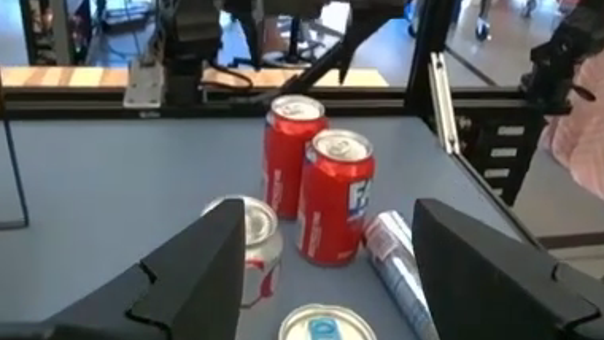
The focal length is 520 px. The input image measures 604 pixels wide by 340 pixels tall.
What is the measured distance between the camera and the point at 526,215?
2.152m

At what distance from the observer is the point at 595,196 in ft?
7.666

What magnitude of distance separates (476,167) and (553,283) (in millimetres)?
875

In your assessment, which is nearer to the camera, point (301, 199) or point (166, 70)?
point (301, 199)

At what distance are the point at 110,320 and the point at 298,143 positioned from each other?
1.528 feet

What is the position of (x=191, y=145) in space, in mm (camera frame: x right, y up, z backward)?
(-149, 34, -684)

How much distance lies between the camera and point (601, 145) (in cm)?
229.5

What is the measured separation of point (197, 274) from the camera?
7.1 cm

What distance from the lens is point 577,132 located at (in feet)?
7.885

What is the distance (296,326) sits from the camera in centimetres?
28.7

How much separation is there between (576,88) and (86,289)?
2.716 feet

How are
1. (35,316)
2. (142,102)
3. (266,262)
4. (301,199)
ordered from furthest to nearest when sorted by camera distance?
(142,102)
(301,199)
(35,316)
(266,262)

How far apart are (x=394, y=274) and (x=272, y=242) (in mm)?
159

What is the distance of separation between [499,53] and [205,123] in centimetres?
330.3

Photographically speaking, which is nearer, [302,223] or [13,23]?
[302,223]

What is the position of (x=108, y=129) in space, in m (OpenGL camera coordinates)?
(-0.268, 0.056, -0.700)

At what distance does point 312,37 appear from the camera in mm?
3081

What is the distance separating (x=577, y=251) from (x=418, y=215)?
2.154 metres

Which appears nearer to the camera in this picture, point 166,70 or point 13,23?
point 166,70

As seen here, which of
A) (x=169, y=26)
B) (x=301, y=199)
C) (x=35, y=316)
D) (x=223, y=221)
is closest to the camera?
(x=223, y=221)

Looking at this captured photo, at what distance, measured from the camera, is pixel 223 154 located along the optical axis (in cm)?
67.3

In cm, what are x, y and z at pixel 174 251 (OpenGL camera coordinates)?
(-2.0, -1.2, -7.9)

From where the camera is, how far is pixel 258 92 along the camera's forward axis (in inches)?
31.23
